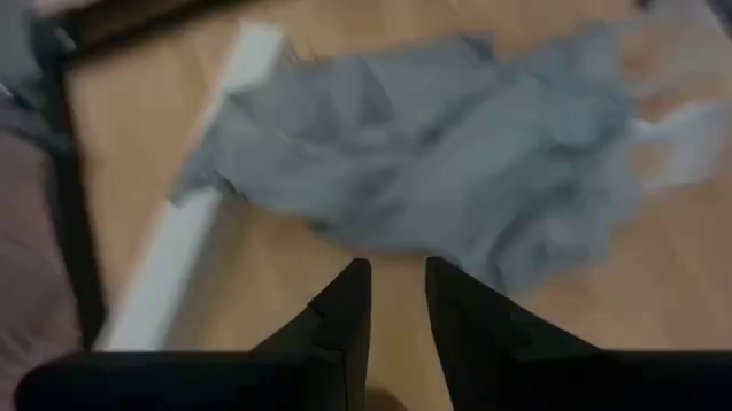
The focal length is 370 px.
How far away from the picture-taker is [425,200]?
0.333m

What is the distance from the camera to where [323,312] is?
0.070 metres

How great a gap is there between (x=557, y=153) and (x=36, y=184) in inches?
21.98

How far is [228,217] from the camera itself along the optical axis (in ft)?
1.224

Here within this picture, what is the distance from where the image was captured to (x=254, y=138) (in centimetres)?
34.9

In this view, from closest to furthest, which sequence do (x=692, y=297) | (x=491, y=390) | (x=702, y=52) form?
1. (x=491, y=390)
2. (x=692, y=297)
3. (x=702, y=52)

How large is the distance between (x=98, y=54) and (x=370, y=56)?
0.345m

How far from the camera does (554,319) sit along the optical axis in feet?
1.124

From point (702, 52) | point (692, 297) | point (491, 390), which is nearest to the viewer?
point (491, 390)

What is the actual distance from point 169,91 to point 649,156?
534 mm

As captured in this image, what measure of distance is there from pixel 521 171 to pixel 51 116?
1.746ft

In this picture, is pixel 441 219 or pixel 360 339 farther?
pixel 441 219

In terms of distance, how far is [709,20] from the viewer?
0.389 metres

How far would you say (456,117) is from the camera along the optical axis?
1.194 ft

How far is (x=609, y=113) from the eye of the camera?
374 millimetres

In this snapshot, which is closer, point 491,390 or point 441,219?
point 491,390

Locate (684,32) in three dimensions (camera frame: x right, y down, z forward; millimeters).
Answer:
(337, -183, 389)

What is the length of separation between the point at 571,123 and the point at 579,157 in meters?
0.035

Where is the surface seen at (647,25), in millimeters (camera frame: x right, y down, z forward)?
(304, -194, 396)

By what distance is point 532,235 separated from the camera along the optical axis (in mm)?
348

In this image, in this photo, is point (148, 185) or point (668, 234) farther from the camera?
point (148, 185)

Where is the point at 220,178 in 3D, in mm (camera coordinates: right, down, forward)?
(-137, -25, 351)

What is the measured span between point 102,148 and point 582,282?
0.545 metres
